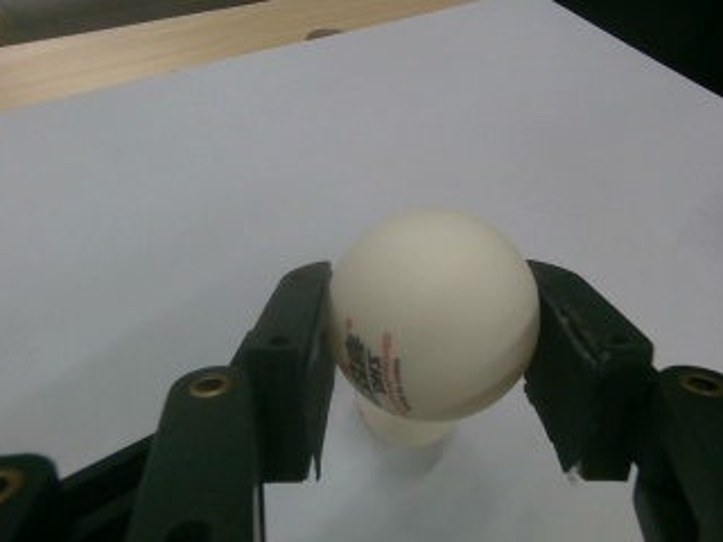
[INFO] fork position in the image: no fork visible
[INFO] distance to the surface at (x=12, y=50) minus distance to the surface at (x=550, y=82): -58 mm
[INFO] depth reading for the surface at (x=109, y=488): 64 mm
